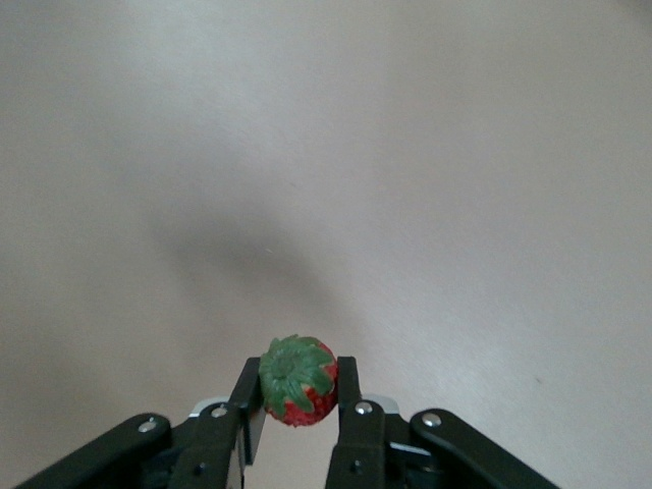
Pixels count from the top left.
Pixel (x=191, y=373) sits 0.31 metres from the camera.
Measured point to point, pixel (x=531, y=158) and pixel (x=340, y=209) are 0.16 metres apart.
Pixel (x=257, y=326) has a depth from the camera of 0.31 metres.
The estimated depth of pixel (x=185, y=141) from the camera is 0.33 metres.
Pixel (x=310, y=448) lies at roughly 0.30 metres from the camera.
